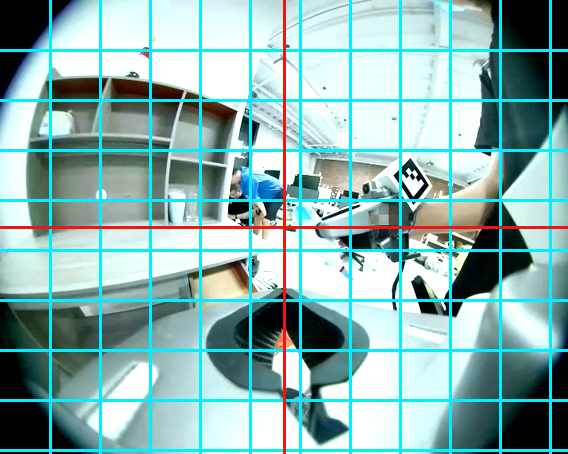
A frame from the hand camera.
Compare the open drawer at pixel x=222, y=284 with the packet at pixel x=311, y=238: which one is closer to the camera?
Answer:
packet
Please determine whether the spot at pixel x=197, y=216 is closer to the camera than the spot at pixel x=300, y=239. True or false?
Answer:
true
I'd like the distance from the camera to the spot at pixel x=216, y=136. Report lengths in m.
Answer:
0.58
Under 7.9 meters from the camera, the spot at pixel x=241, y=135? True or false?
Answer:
true
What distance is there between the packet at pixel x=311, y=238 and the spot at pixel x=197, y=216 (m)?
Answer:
0.61
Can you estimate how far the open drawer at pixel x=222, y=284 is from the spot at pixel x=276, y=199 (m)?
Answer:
1.37
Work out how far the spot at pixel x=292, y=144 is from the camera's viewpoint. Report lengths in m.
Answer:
4.44
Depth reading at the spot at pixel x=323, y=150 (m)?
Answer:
4.83
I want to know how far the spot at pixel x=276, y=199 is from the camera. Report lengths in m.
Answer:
1.68
